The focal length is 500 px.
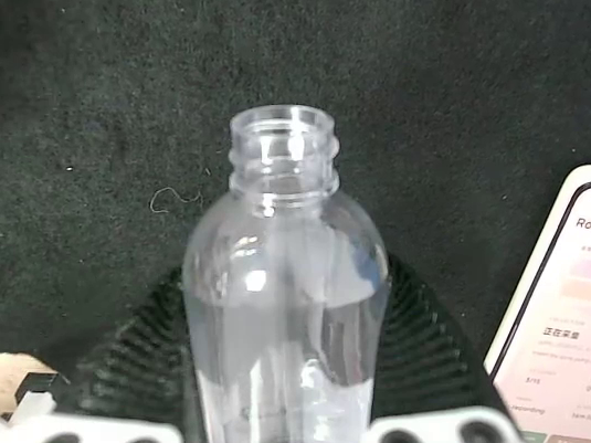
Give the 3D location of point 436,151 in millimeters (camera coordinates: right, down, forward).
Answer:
(48, -24, 168)

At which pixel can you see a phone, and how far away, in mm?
(586, 320), 186 mm

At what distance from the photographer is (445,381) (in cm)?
8.9

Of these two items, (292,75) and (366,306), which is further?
(292,75)

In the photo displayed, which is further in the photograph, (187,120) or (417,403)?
(187,120)

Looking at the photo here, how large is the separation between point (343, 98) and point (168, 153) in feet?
0.202

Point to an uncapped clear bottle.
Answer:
[285,265]

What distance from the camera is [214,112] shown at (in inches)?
6.47

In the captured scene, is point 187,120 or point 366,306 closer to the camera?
point 366,306

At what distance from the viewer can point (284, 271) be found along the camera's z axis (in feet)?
0.347

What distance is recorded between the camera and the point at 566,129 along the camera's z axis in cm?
16.3

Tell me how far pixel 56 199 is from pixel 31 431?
116 millimetres

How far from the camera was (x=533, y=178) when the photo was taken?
6.73 inches

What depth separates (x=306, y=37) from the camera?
154 millimetres

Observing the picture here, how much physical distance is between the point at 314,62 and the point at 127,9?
0.192ft

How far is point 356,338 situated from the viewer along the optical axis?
0.111m

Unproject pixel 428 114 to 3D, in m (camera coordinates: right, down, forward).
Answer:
(0.044, -0.035, 0.163)

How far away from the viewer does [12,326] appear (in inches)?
7.95

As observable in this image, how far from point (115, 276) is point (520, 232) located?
150 mm
